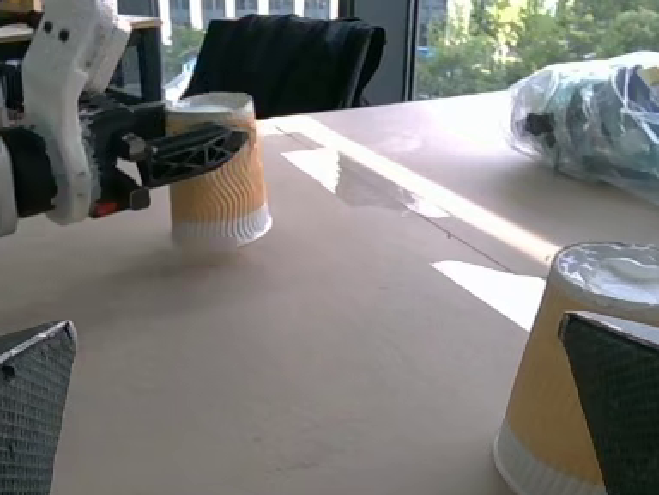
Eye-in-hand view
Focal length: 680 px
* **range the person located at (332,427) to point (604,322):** Not visible.
